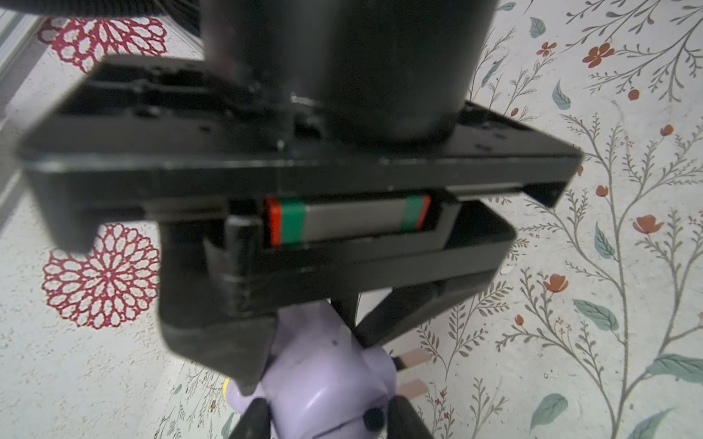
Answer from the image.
More than 14 centimetres between the camera and pixel (583, 182)?
Yes.
How far off is pixel (292, 402) from pixel (396, 409)? Tell me briefly.
~3.0 centimetres
Which of pixel (2, 391) and pixel (231, 374) is the camera farther from? Tell me briefly.
I'd go with pixel (2, 391).
Which has the larger depth value, pixel (687, 110) or pixel (396, 409)? Tell me briefly.
Pixel (687, 110).
